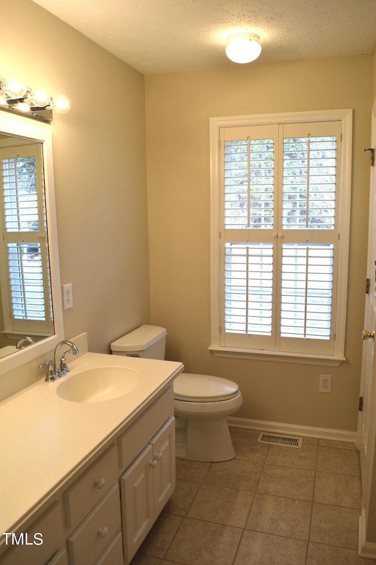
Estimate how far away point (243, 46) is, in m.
2.316
